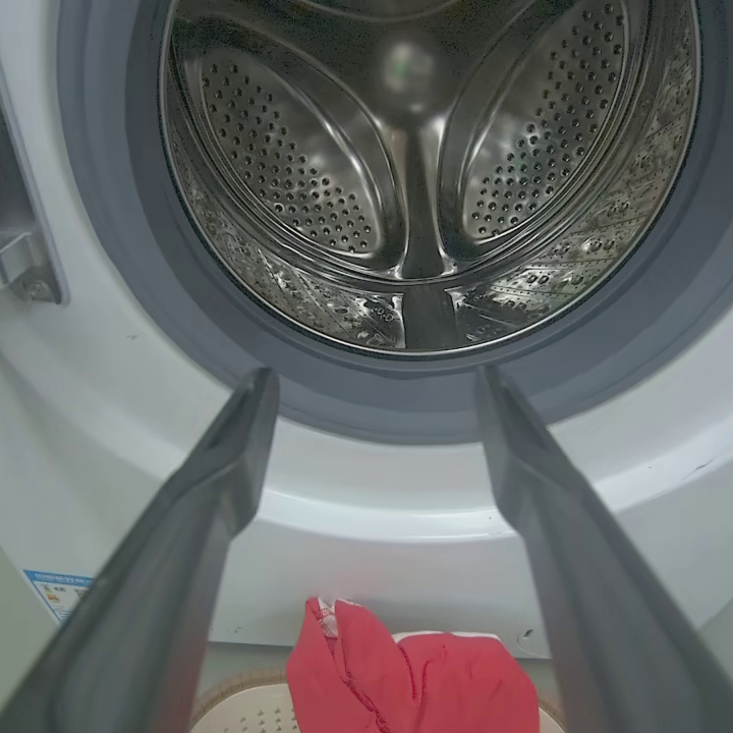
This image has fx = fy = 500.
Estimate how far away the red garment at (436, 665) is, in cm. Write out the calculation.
Real size ≈ 17.2 cm
Edges: (287, 665), (517, 665)
Apparent size = 517 − 287 = 230 px
Depth = focal length × real size ÷ apparent size = 500 × 17.2 ÷ 230 = 37.4 cm
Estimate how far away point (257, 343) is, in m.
0.32
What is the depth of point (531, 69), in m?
0.55
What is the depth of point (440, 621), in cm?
44.9
